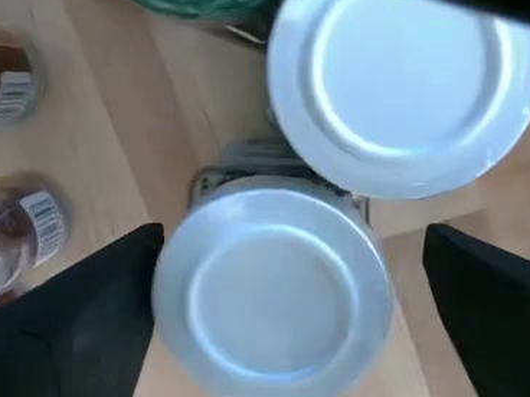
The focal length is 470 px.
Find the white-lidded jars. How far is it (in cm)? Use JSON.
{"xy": [272, 301], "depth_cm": 8.6}
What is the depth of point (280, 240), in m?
0.084
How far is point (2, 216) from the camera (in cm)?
16.5
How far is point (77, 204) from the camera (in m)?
0.201
